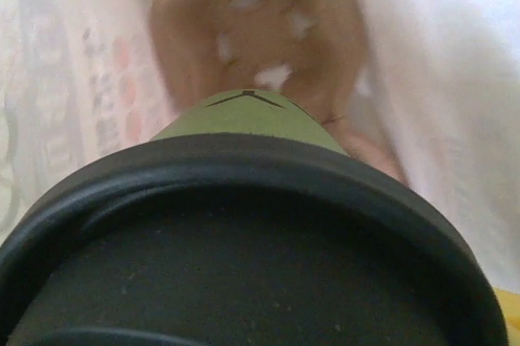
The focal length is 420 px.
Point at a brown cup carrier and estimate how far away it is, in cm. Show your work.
Pixel: (254, 11)
Opposite edges: (172, 93), (367, 43)
Span in pixels = √((367 − 172)² + (93 − 43)²) = 201 px
Actual span ≈ 13.2 cm
Depth = focal length × actual span ÷ span in pixels = 420 × 13.2 ÷ 201 = 27.6 cm
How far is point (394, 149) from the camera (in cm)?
27.6
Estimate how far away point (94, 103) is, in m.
0.286
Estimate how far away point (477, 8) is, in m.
0.258
